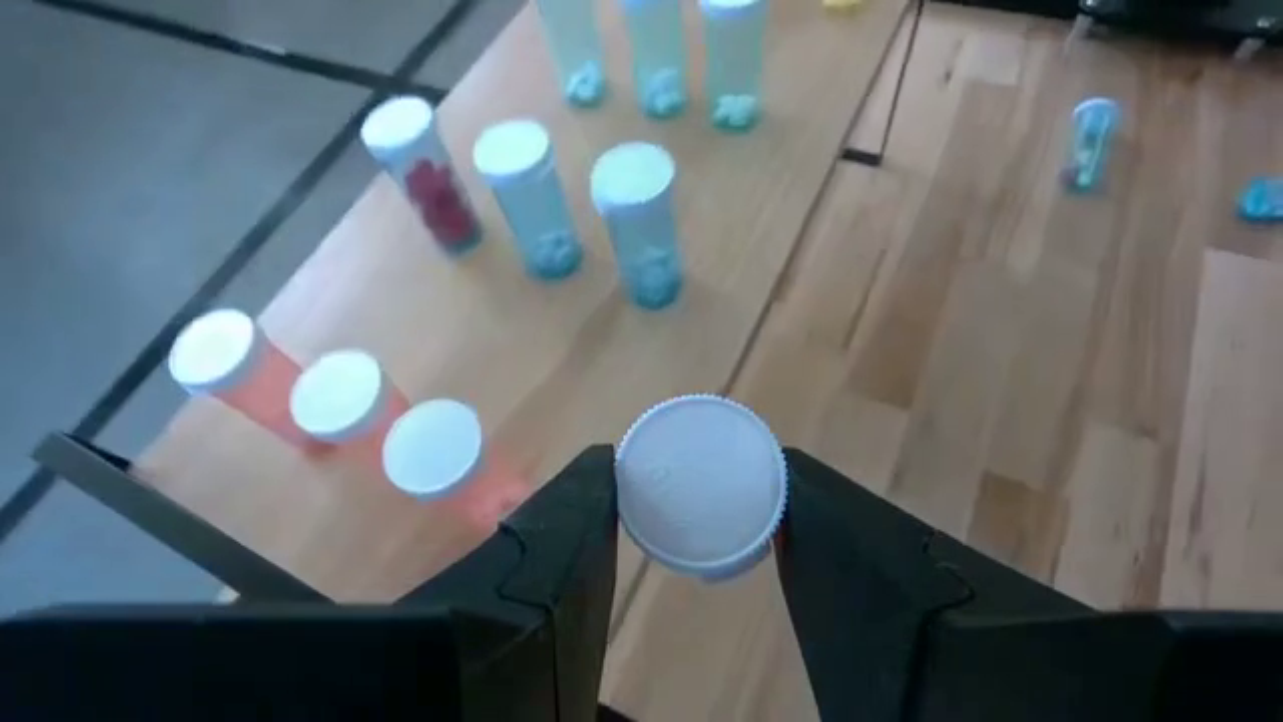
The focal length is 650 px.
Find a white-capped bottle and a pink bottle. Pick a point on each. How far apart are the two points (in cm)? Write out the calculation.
White-capped bottle: pixel (514, 161), depth ≈ 21.0 cm
Pink bottle: pixel (229, 364), depth ≈ 18.6 cm
Gap in the image plane ≈ 10.2 cm
Depth gap = 21.0 - 18.6 = 2.4 cm
Straight-line distance = sqrt(gap in the image plane^2 + depth gap^2) = sqrt(10.2^2 + 2.4^2) = 10.5 cm
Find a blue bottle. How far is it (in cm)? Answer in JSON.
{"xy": [634, 169], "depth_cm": 20.1}
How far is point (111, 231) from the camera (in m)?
1.76
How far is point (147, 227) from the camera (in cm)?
175.6
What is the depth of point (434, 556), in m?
0.21
